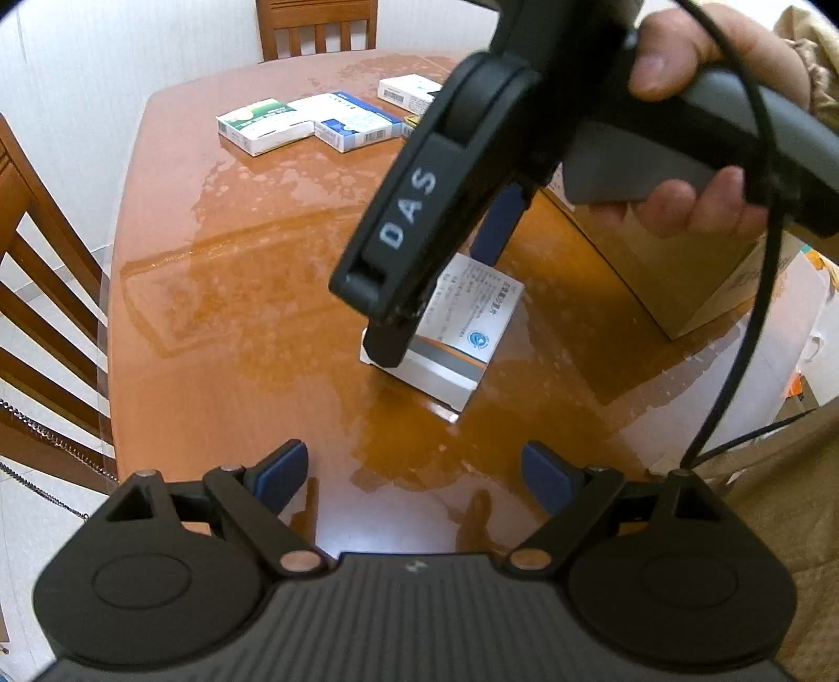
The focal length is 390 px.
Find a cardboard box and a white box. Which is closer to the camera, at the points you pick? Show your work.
Cardboard box: at (347, 124), depth ~ 31.2 cm
White box: at (473, 301), depth ~ 19.1 cm
Depths: 19.1 < 31.2
Closer to the camera: white box
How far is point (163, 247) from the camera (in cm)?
23.0
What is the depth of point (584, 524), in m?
0.07
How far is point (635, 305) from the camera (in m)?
0.25
